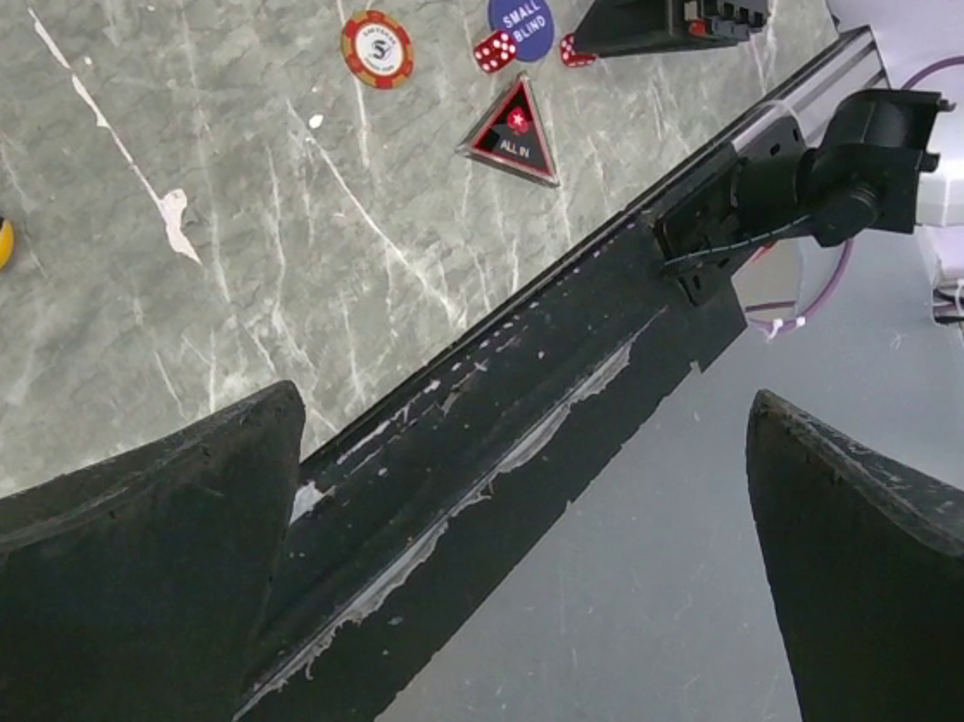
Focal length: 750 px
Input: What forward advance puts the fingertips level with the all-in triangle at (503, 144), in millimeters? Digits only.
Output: 264
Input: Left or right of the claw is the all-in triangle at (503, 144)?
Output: left
